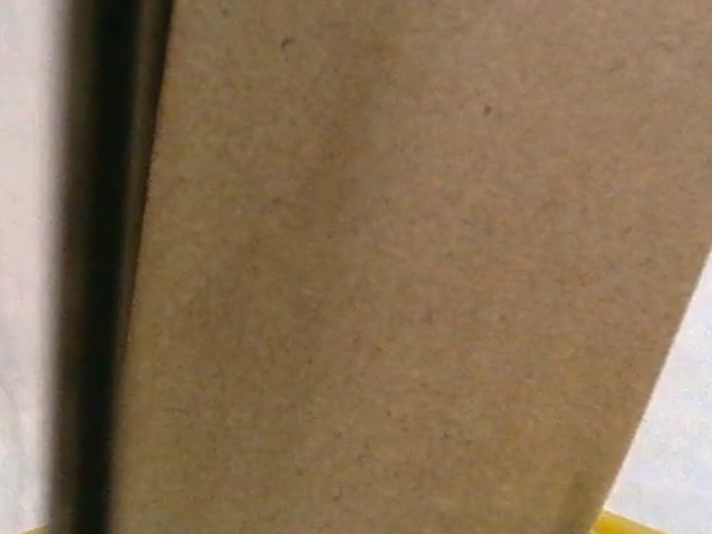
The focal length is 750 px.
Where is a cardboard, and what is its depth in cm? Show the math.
Position in the image: (458, 286)
Opposite edges: (147, 217), (691, 290)
Size in pixels = sqrt((691 - 147)^2 + (290 - 217)^2) = 549 px
Physical size: about 4.6 cm
Depth = focal length * physical size / size in pixels = 750 * 4.6 / 549 = 6.3 cm
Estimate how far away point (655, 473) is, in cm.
23.8
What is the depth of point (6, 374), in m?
0.29
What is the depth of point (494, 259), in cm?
6.2
